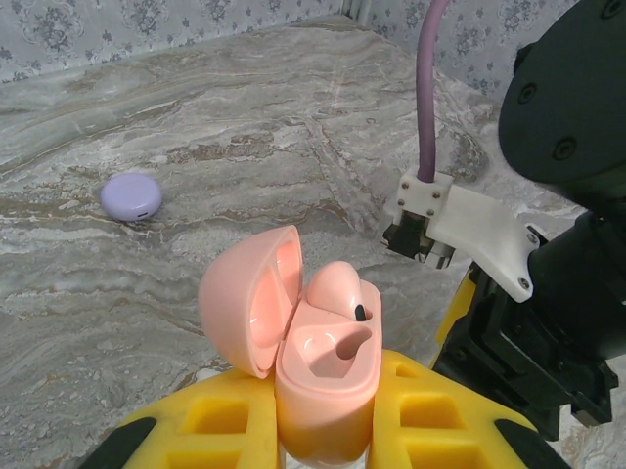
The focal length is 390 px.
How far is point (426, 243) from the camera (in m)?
0.19
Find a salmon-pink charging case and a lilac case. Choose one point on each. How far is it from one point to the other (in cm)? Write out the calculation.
Salmon-pink charging case: pixel (261, 322), depth: about 7.6 cm
Lilac case: pixel (131, 197), depth: about 32.6 cm
Gap across the image: about 15.6 cm
Depth gap = 32.6 - 7.6 = 25.0 cm
Distance = sqrt(gap across the image^2 + depth gap^2) = sqrt(15.6^2 + 25.0^2) = 29.5 cm
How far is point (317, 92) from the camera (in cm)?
52.6
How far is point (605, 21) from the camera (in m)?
0.10
